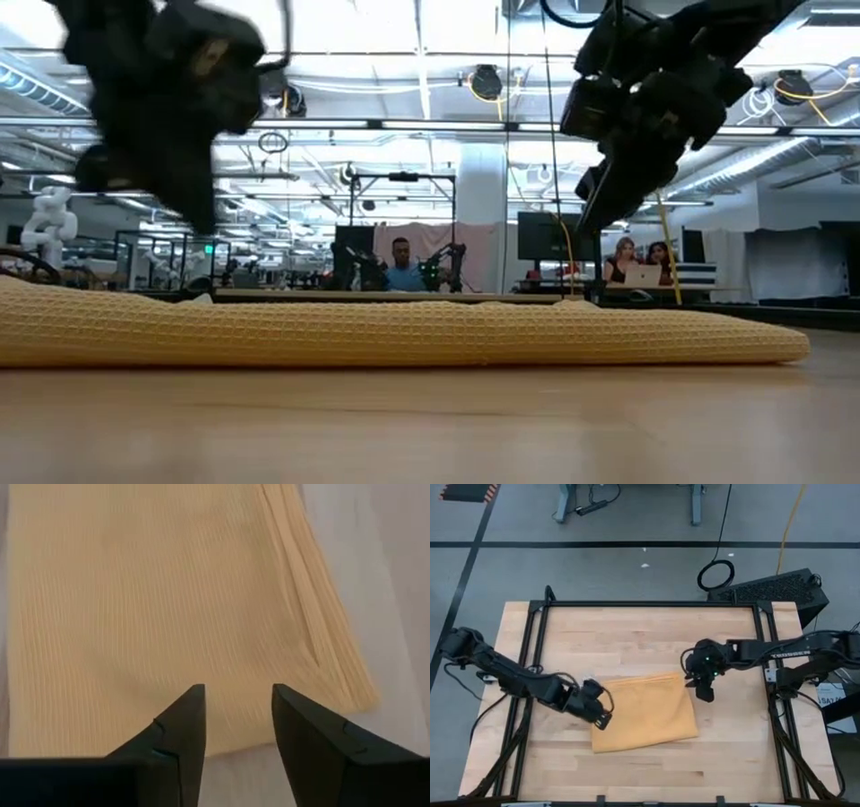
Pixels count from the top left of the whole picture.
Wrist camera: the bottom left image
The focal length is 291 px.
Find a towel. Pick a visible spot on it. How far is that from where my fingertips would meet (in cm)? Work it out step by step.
Where the fingertips would meet: pixel (238, 697), depth ≈ 10.9 cm
Towel: pixel (158, 619), depth ≈ 21.9 cm
Ahead = object depth - fingertip depth = 21.9 - 10.9 = 11.0 cm
Right of the fingertips ≈ -5.0 cm
Down from the fingertips ≈ -4.0 cm
Total distance = √(ahead² + right² + down²) = √(11.0² + (-5.0)² + (-4.0)²) = 12.7 cm
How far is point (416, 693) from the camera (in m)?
0.17
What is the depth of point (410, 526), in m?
0.20
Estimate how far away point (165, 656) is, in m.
0.21
